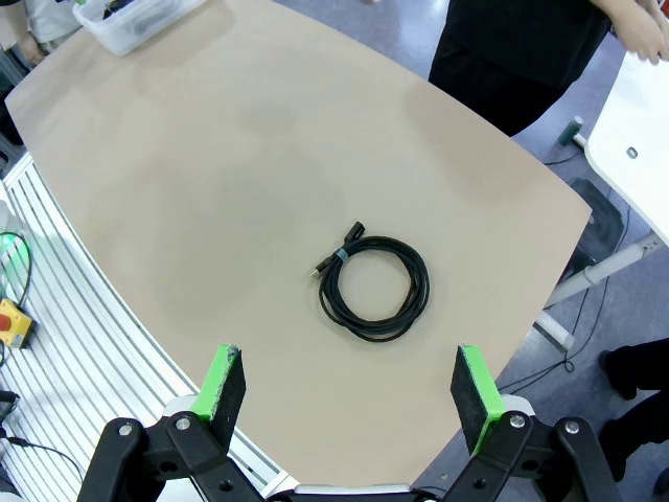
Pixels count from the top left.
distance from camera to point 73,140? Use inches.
22.7 in

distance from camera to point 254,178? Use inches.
21.2 in

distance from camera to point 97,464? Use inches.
2.9 in

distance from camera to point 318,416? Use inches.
17.2 in

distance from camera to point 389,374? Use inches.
17.8 in

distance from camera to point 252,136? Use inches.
22.2 in

